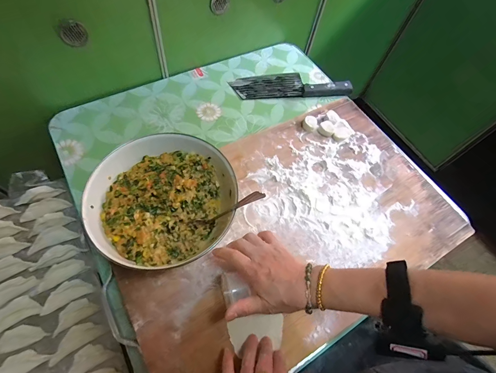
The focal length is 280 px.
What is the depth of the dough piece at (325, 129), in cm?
55.5
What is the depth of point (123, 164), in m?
0.370
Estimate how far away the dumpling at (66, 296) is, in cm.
41.1
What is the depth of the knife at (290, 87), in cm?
63.2
